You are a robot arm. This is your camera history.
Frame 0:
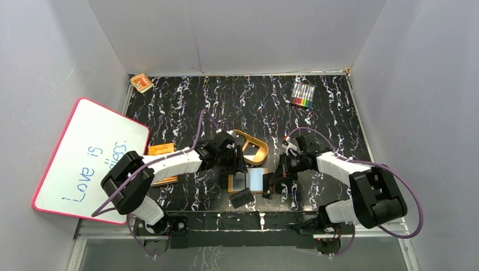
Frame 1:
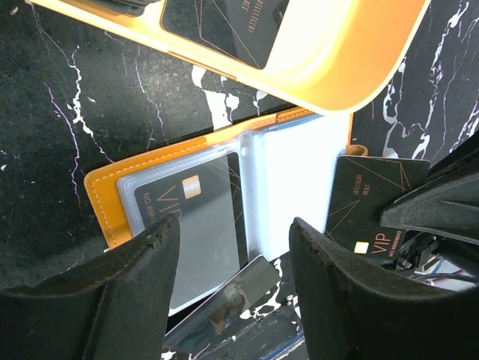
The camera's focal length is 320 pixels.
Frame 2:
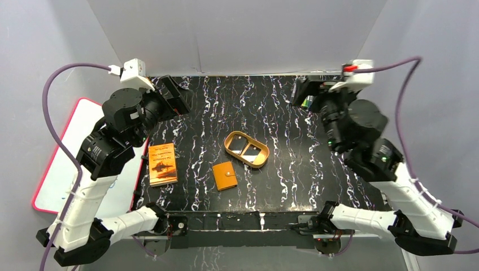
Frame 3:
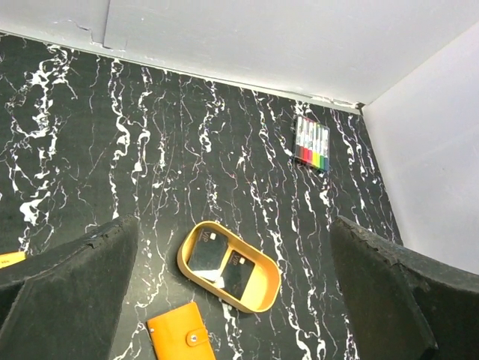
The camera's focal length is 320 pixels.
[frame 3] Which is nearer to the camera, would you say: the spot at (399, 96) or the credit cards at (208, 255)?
The credit cards at (208, 255).
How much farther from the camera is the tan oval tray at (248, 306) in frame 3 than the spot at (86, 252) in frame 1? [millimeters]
427 millimetres.
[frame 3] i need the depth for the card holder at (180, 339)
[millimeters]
494 millimetres.
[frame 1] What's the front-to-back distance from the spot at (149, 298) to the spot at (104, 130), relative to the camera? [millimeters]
36 millimetres.
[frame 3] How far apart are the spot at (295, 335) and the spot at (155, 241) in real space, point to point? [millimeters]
315 millimetres.
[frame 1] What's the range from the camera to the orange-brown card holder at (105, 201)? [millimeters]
145 millimetres.
